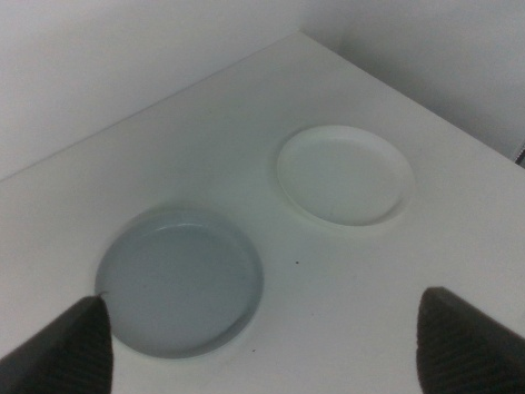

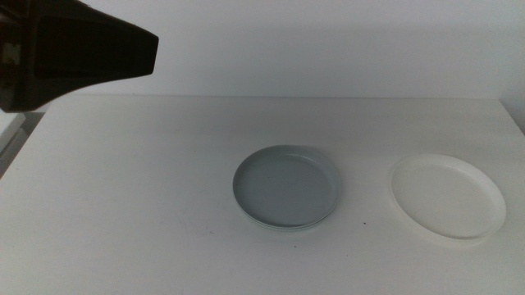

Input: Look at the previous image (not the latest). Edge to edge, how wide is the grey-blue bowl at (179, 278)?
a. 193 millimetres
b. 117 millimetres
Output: a.
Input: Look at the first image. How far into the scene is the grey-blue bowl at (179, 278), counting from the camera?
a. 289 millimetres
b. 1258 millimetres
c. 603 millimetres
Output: c.
